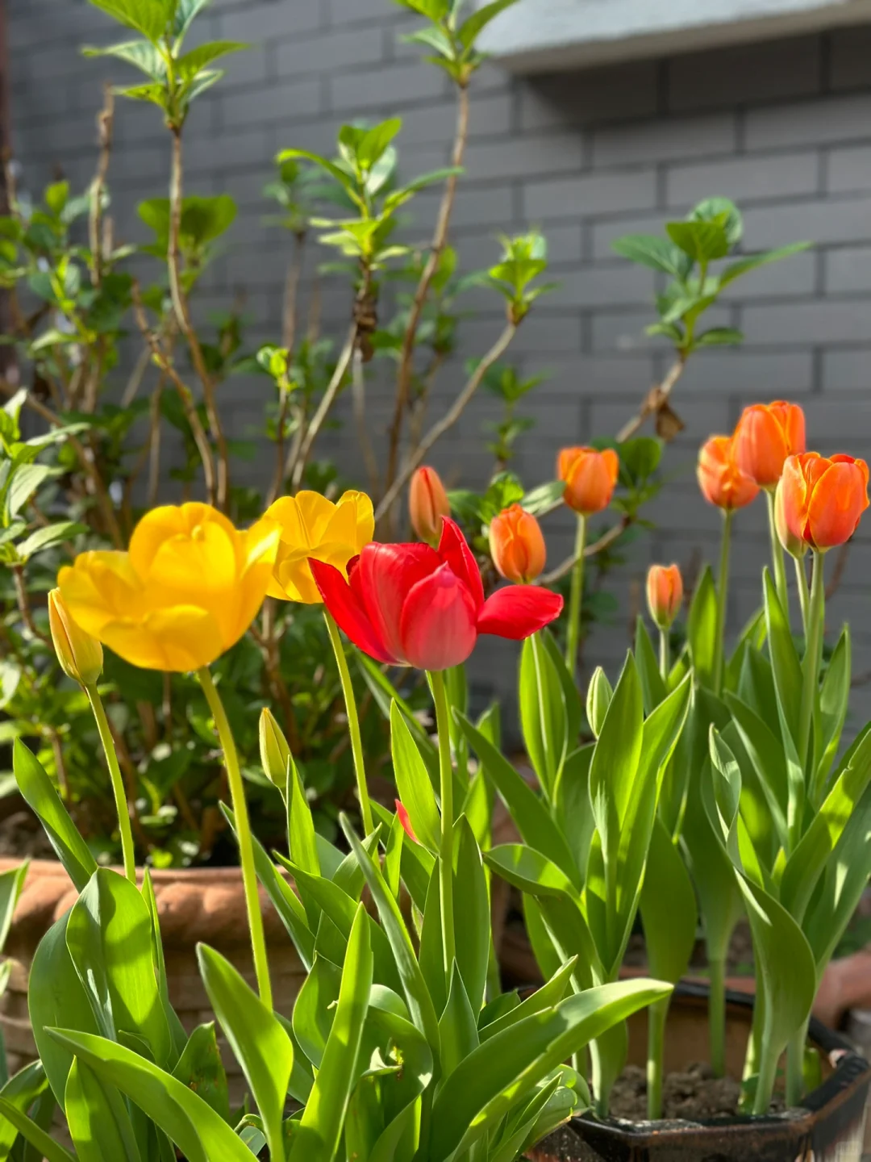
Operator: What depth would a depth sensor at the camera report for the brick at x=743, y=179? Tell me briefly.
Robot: Maybe 219.2 cm.
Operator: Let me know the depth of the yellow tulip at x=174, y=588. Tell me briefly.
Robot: Roughly 74.1 cm from the viewpoint.
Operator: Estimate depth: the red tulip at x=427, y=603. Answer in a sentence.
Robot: I'd estimate 79.4 cm.
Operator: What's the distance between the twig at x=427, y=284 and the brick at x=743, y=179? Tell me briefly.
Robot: Roughly 85.6 cm.
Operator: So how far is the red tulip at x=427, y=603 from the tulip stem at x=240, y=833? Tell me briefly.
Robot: Around 13.7 cm, point to point.
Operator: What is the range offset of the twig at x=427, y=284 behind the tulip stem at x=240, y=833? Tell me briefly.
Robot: 67.6 cm, approximately.
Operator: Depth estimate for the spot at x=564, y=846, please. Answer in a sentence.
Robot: I'd estimate 113.2 cm.
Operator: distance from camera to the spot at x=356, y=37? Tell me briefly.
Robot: Roughly 248.6 cm.
